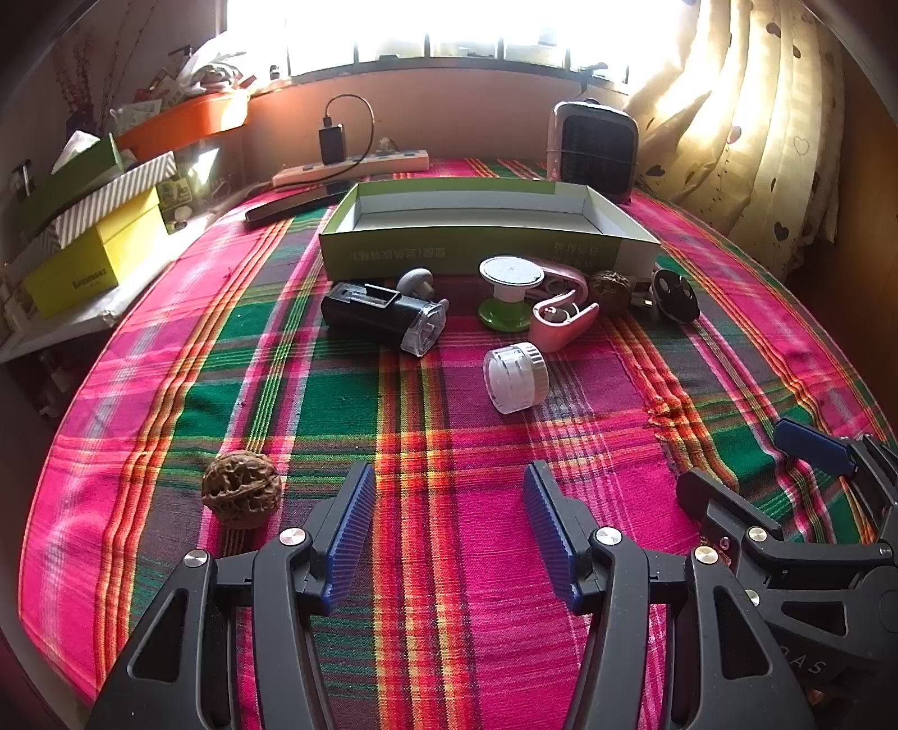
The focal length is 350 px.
Were both items moved onto the same ray from the camera without changing their distances, which would be the occluded one, the power strip or the black oval disc?
[1] the power strip
[2] the black oval disc
Answer: 1
Which vertical edge of the picture, right or left, is furthest from the black oval disc?
[1] right
[2] left
Answer: 2
To swap the black oval disc and the power strip, which way should someone at the camera slide the black oval disc, left or right?
[1] left
[2] right
Answer: 1
Does a band rising from the image's bottom edge touch the power strip before it touches the walnut?
[1] yes
[2] no
Answer: 2
